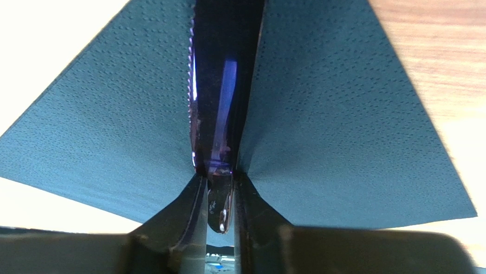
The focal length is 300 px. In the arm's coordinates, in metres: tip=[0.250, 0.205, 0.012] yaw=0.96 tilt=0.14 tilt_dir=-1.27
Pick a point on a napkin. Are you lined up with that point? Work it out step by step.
Napkin: pixel (107, 130)
Spot straight below the gripper: (217, 177)
Offset right in the image ≈ -0.044 m
Offset up in the image ≈ 0.036 m
Image right, in the arm's axes = (cos(yaw), sin(yaw)) = (cos(0.96), sin(0.96)) = (0.574, 0.819)
Image up, in the arm's axes = (-sin(yaw), cos(yaw)) = (-0.819, 0.574)
Move = offset right · image right + offset up · image up = -0.044 · (0.574, 0.819) + 0.036 · (-0.819, 0.574) = (-0.055, -0.015) m
New position = tip + move = (0.250, 0.205) + (-0.055, -0.015) = (0.195, 0.190) m
Distance to move = √((-0.055)² + (-0.015)²) = 0.057 m
Lined up (within 0.02 m)? 0.057 ≥ 0.02, so no
